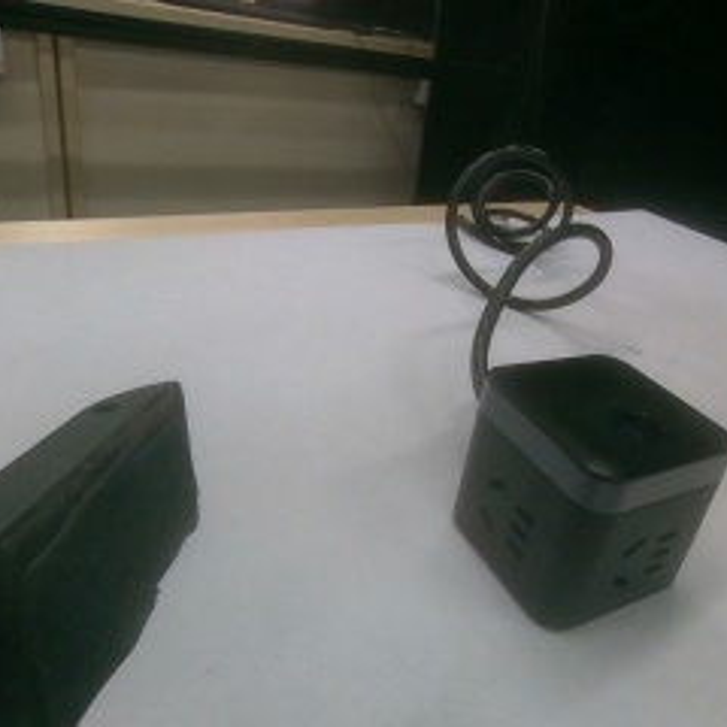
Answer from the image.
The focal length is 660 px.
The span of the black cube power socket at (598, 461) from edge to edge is 3 in.
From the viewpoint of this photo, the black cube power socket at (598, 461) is 7 in away.
